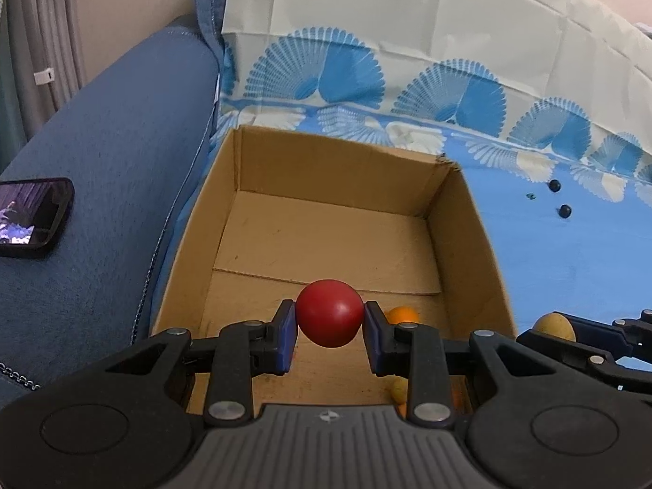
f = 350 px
If pixel rows were numbered from the bottom of the photo upward, which of the black phone or the red round fruit at (x=329, y=309) would sit on a lower-numbered row?
The red round fruit.
Assuming the lens faces north, is the black phone east or west of the red round fruit at (x=329, y=309)?
West.
If the image is split into two equal columns numbered 0 and 1 from the left, which holds the black phone, column 1 or column 0?
Column 0.
